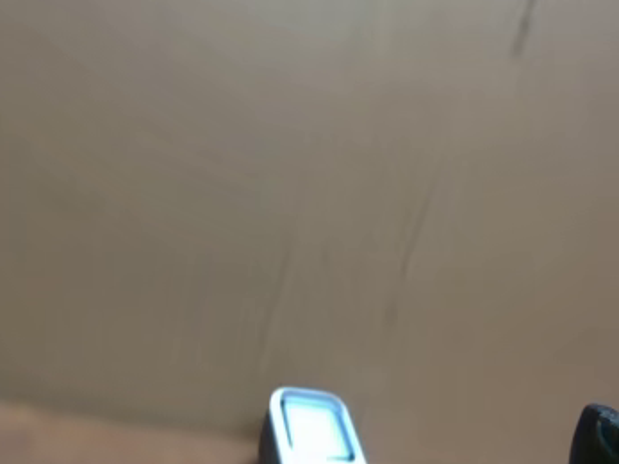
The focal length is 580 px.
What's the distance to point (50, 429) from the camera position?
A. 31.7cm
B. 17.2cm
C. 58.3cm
C. 58.3cm
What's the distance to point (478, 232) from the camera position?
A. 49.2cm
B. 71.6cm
B. 71.6cm
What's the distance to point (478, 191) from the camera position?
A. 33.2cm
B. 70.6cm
B. 70.6cm
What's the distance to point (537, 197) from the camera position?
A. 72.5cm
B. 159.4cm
A. 72.5cm
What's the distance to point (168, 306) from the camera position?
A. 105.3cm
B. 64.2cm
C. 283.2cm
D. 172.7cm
B. 64.2cm
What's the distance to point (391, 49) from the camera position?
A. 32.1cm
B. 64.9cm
B. 64.9cm
